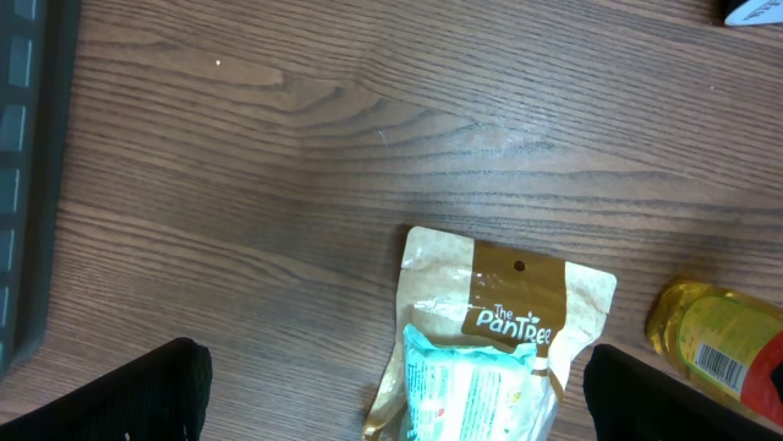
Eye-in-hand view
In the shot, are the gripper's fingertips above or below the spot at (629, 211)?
Below.
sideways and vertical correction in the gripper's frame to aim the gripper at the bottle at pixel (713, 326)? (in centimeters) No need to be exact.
19 cm to the right, 8 cm down.
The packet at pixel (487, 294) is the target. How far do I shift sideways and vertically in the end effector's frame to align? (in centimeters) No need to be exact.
6 cm to the right, 8 cm down.
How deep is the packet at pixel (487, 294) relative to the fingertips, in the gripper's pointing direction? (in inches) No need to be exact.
Approx. 5 in.
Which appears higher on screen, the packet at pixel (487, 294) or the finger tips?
The packet at pixel (487, 294).
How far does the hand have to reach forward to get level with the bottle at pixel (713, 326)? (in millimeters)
Approx. 109 mm.
